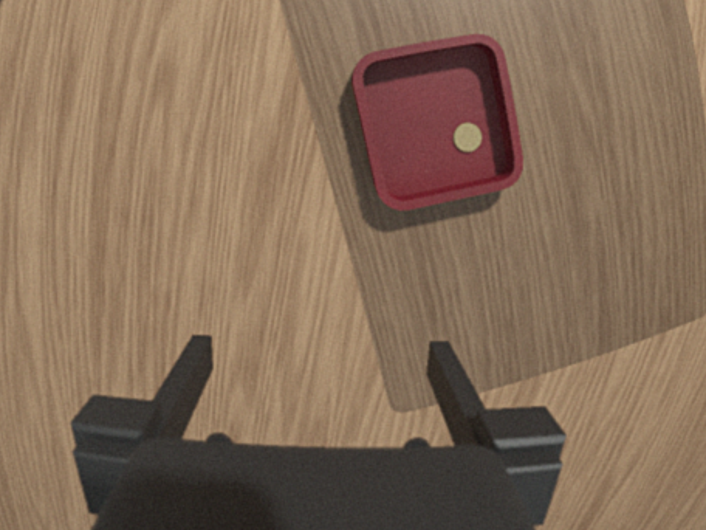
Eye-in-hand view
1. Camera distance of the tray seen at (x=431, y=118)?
About 0.327 meters
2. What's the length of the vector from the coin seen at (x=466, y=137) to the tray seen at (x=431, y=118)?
About 0.027 meters
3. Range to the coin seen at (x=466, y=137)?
About 0.330 meters
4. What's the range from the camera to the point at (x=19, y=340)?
About 0.368 meters
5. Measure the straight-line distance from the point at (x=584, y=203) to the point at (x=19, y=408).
About 0.514 meters
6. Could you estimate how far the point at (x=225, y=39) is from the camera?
About 0.307 meters
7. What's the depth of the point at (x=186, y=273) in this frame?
About 0.356 meters
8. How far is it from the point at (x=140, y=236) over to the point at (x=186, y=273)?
About 0.044 meters
